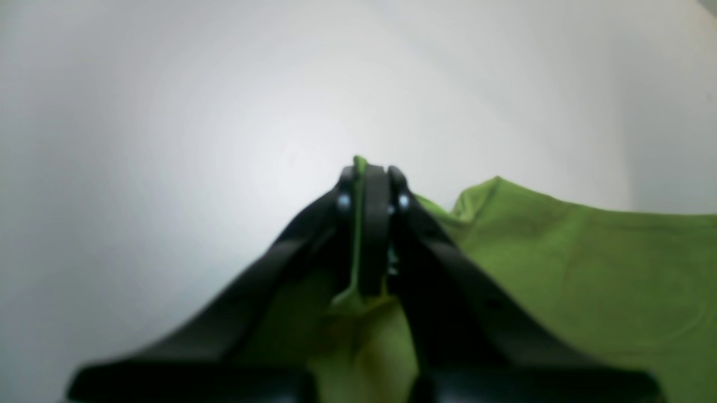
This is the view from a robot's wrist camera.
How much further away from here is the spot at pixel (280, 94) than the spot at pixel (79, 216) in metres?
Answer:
0.041 m.
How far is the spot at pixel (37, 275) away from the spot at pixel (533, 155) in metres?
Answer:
0.284 m.
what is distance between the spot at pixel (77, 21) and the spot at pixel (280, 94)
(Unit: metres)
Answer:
0.127 m.
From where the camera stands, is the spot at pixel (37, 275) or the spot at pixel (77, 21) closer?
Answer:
The spot at pixel (37, 275).
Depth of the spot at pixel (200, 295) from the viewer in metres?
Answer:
0.146 m.
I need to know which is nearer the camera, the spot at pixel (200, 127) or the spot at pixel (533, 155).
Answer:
The spot at pixel (200, 127).
